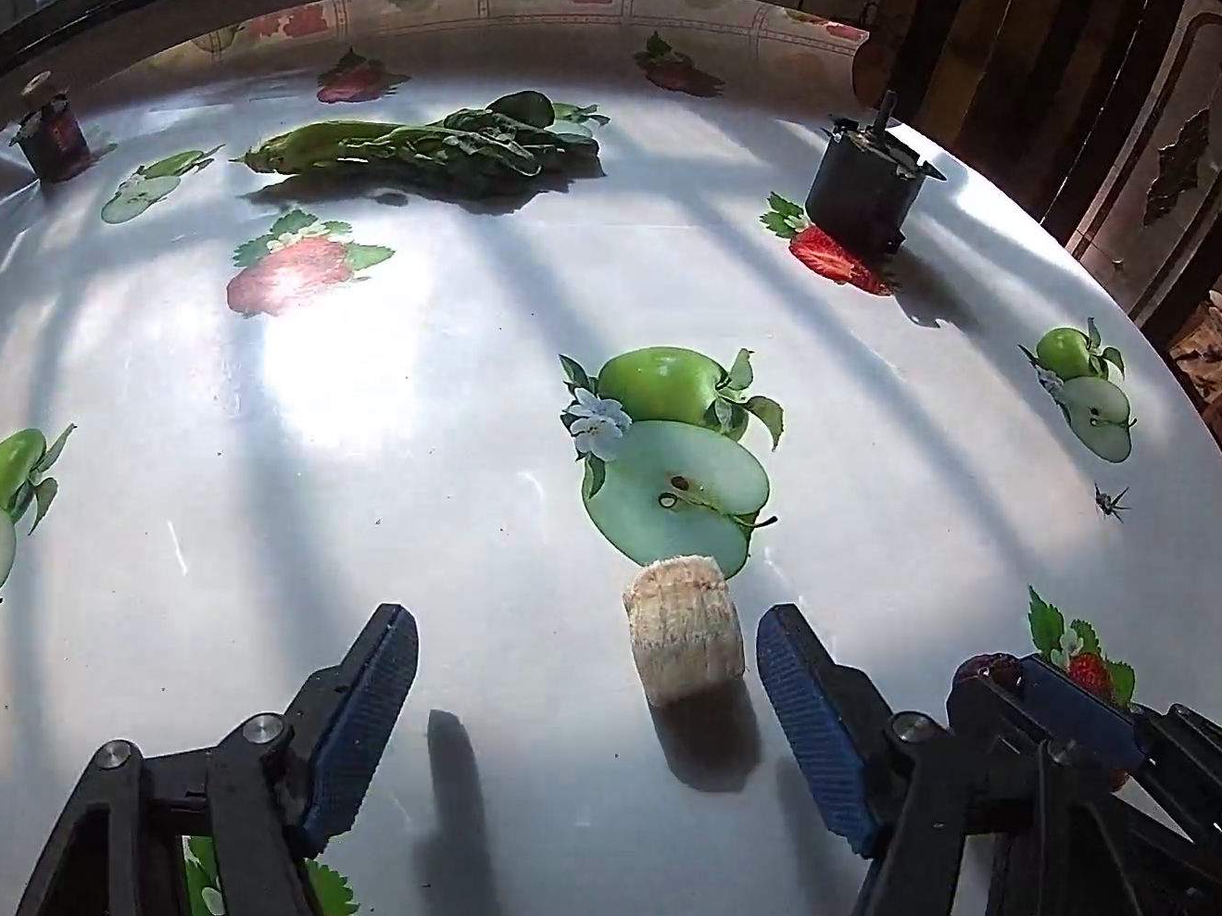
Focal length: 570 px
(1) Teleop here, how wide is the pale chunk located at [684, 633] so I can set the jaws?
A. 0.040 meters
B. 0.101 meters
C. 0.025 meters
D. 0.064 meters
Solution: C
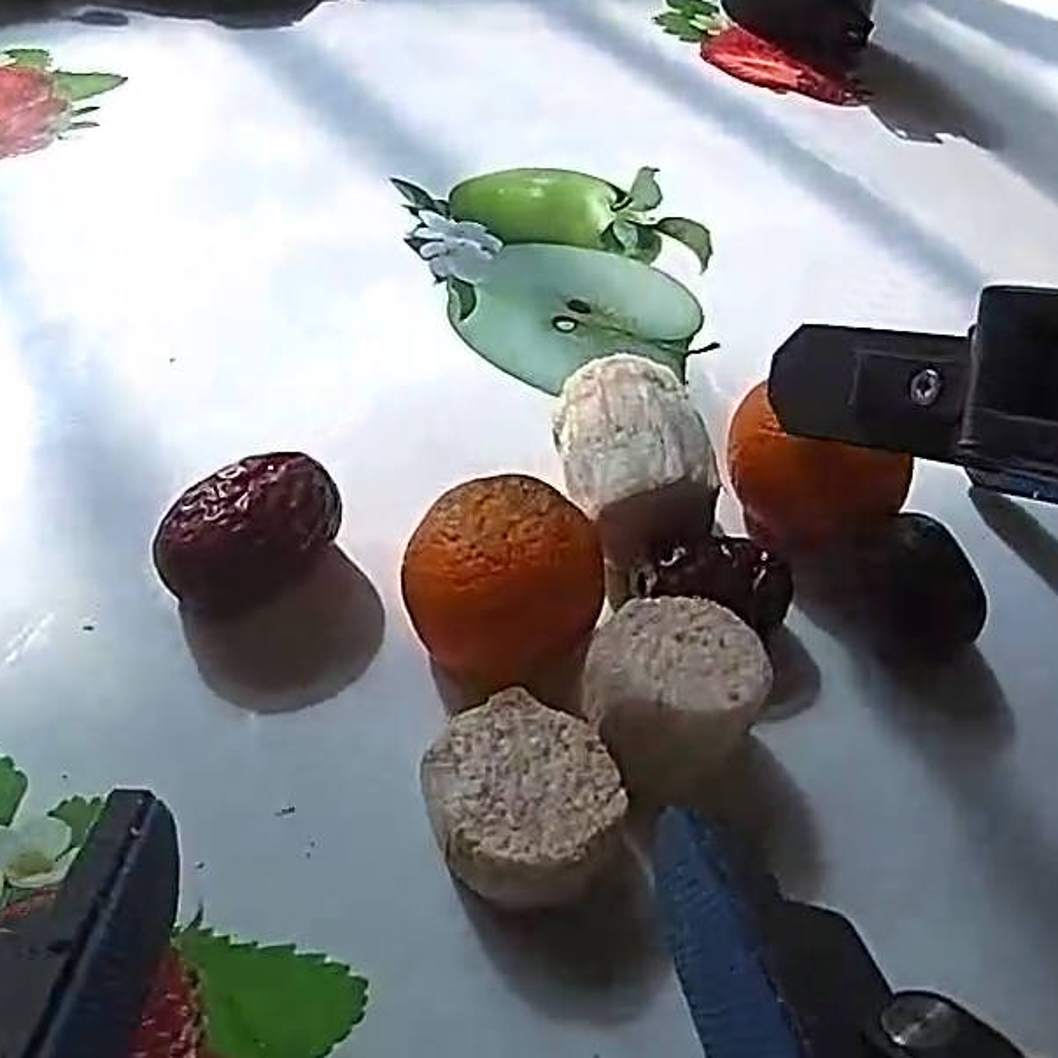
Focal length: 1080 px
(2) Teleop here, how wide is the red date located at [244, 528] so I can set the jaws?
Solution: 0.022 meters
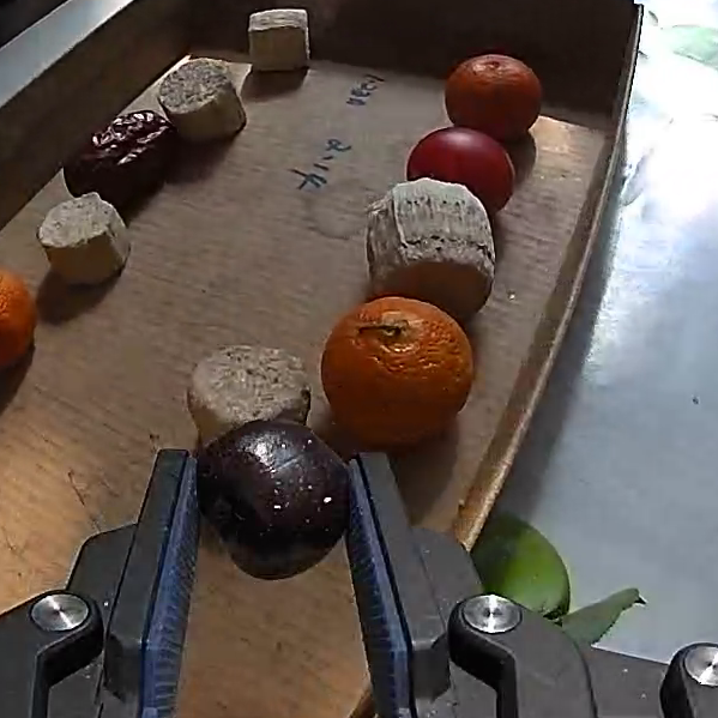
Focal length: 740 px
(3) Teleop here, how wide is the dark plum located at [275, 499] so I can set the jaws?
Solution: 0.024 meters
